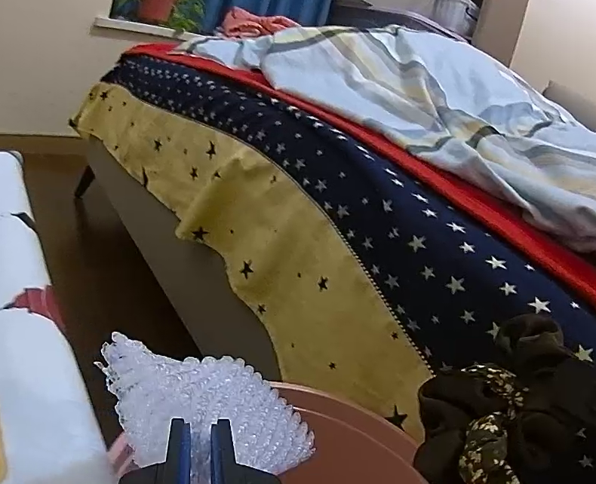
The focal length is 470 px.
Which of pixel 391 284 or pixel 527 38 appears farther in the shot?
pixel 527 38

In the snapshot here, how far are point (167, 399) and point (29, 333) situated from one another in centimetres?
14.0

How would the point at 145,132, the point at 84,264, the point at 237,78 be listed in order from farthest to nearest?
the point at 84,264 → the point at 145,132 → the point at 237,78

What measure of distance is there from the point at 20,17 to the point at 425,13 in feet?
6.83

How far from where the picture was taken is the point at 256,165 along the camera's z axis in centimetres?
48.6

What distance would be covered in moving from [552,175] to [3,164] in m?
0.56

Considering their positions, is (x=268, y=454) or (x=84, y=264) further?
(x=84, y=264)

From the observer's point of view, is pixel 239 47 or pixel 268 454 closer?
pixel 268 454

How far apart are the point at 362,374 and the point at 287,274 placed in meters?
0.13

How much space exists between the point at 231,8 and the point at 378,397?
7.186 ft

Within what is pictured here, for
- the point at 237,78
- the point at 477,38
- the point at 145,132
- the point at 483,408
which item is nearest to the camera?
the point at 483,408

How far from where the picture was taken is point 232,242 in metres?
0.52

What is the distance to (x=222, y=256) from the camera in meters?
0.53

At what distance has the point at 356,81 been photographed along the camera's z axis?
0.58 meters

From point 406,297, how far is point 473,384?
14.3 centimetres

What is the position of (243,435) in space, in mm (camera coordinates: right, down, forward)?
(-16, 60, 135)

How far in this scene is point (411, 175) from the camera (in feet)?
1.24

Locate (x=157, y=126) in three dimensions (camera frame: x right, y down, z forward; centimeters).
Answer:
(-22.0, -19.4, 71.8)

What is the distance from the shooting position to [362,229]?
37.0cm

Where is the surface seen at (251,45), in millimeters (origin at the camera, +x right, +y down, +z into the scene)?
(-69, -360, 794)

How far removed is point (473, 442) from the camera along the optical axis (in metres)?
0.16

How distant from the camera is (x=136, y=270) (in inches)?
39.74

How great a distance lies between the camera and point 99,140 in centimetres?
99.5
